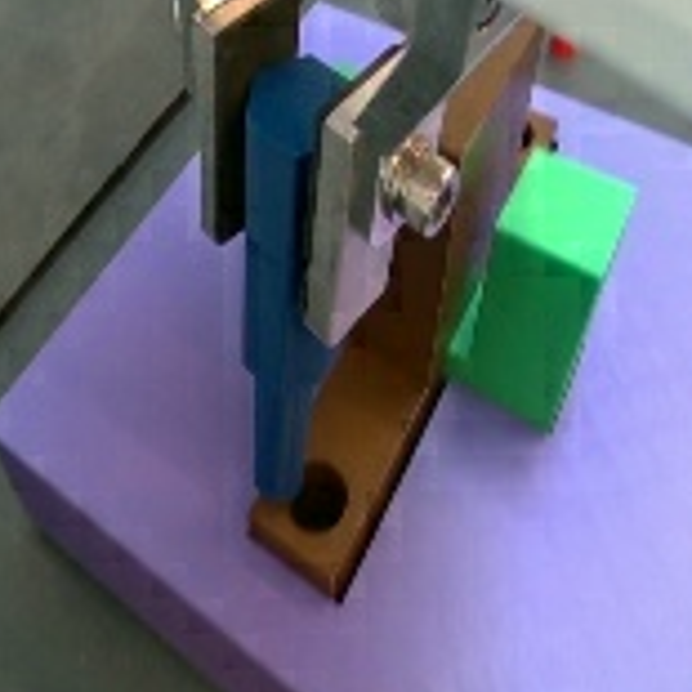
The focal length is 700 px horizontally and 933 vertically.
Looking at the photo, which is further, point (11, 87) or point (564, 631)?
point (11, 87)

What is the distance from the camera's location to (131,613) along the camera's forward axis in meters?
0.253

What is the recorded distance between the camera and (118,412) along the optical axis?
234mm

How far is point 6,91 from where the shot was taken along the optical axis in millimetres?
329

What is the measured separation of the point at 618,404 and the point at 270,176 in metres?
0.155

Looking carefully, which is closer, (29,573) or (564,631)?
(564,631)

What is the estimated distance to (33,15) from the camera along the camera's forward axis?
342 millimetres

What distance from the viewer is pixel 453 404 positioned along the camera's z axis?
0.240 metres

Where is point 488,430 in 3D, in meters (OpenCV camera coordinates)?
(0.046, 0.021, 0.236)

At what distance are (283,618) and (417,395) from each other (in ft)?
0.223

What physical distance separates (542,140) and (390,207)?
192 millimetres

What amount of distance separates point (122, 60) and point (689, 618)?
1.071 ft

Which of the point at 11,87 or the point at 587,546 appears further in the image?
the point at 11,87

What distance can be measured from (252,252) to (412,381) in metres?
0.095

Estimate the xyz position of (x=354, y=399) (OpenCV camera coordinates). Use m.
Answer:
(0.002, 0.013, 0.228)

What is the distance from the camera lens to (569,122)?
0.314 metres

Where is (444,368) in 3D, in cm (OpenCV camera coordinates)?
(3.2, 0.6, 24.1)

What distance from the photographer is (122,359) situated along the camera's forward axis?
0.245 m

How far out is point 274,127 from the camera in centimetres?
12.9

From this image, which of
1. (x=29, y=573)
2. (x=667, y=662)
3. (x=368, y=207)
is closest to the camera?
(x=368, y=207)

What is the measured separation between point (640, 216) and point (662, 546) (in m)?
0.109

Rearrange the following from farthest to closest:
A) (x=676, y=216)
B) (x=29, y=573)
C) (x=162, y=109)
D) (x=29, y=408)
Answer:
(x=162, y=109) > (x=676, y=216) > (x=29, y=573) > (x=29, y=408)

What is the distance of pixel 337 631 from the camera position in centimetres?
20.0
